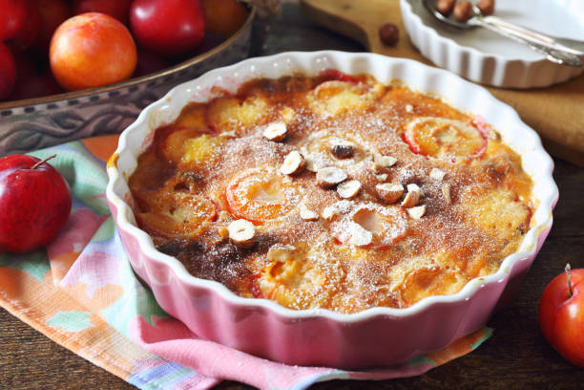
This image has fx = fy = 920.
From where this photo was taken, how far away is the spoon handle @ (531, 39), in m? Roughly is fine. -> Close to 0.64 m.
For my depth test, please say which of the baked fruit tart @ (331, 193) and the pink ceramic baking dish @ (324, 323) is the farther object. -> Probably the baked fruit tart.
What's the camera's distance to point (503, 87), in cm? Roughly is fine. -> It's roughly 64 cm from the lens.
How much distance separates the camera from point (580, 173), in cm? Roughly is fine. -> Its depth is about 60 cm.
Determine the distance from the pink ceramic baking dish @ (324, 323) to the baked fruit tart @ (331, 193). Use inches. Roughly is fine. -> approx 4 in
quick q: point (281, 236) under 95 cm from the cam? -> yes
